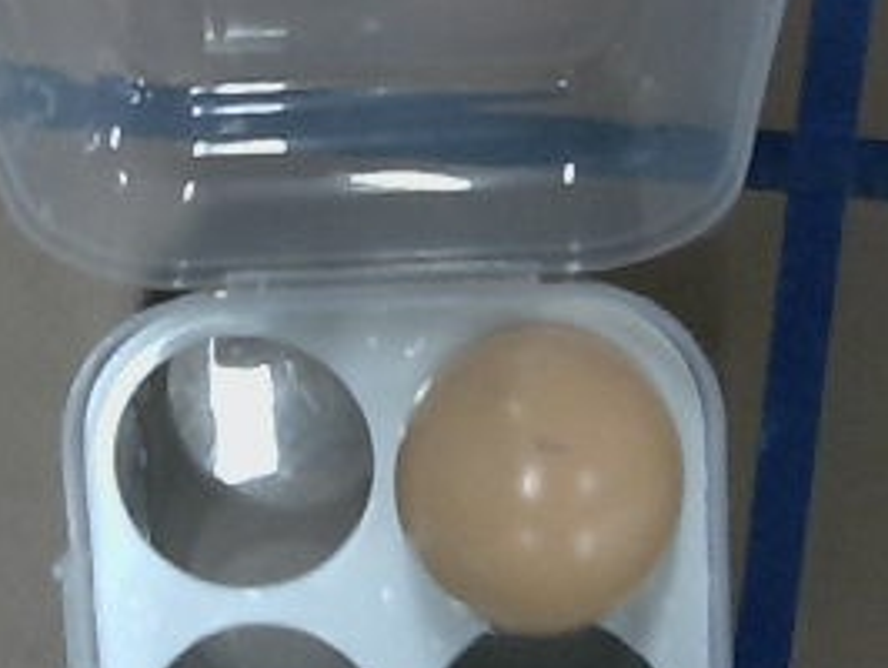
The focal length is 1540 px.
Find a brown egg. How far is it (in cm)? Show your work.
Location: (542, 442)
Edge pixels: (439, 374), (642, 578)
Apparent size = √((642 − 439)² + (578 − 374)²) = 288 px
Actual size ≈ 4.0 cm
Distance = focal length × actual size / apparent size = 1540 × 4.0 / 288 = 21.4 cm
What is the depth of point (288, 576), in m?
0.249
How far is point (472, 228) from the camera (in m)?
0.251
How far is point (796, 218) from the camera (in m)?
0.264
